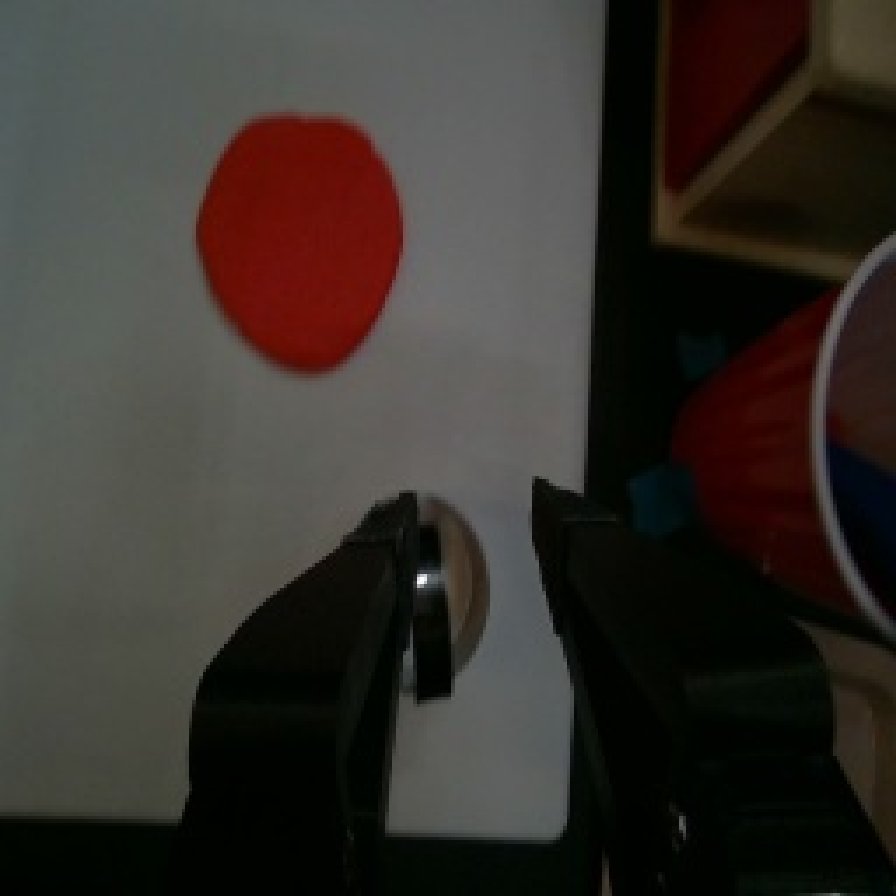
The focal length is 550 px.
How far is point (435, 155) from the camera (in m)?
0.239
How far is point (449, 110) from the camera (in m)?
0.240
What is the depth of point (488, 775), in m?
0.232
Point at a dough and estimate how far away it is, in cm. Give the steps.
Location: (302, 239)
Endpoints: (197, 245), (400, 245)
Size in the image = 400 - 197 = 203 px
True size: about 8.2 cm
Distance = focal length * true size / size in the image = 550 * 8.2 / 203 = 22.2 cm
